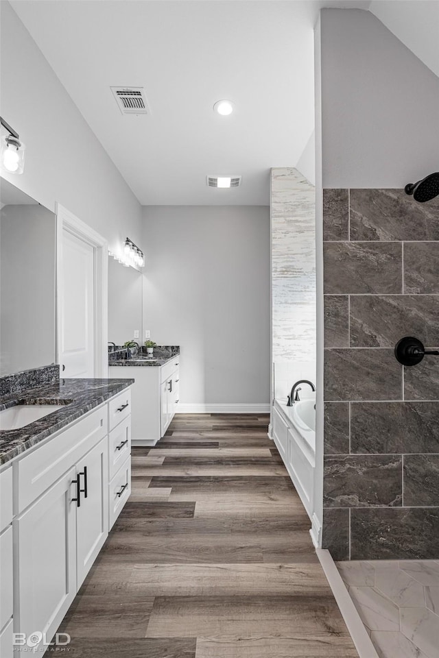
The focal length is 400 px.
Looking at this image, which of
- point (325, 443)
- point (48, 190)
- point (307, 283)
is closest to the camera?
point (325, 443)

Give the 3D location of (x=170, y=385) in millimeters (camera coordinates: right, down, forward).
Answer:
(-551, 636, 4488)

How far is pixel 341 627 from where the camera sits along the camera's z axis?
1541 millimetres

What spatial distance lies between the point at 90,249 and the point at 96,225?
21 cm

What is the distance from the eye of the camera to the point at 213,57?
2.39 metres

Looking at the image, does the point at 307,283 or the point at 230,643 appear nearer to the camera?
the point at 230,643

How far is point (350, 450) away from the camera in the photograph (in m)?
1.99

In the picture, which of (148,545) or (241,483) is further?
(241,483)

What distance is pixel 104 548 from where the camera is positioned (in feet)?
6.85

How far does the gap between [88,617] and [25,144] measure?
88.8 inches

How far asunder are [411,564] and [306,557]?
51 cm

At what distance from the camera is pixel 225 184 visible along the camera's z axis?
4484 millimetres

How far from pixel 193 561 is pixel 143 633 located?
0.50 m

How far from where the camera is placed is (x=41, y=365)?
2338 mm

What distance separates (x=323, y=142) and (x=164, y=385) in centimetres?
285

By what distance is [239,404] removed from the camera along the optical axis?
208 inches

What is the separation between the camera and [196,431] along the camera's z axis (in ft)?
14.3

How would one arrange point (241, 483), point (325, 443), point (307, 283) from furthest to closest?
point (307, 283)
point (241, 483)
point (325, 443)

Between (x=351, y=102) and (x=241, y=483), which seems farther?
(x=241, y=483)

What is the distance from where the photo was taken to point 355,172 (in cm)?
202

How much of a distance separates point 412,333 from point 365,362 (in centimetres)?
28

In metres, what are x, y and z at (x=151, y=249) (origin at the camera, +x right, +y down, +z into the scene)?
(-0.91, -1.07, 5.36)

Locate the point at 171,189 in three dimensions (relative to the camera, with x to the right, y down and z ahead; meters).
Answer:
(-0.57, -1.65, 4.71)
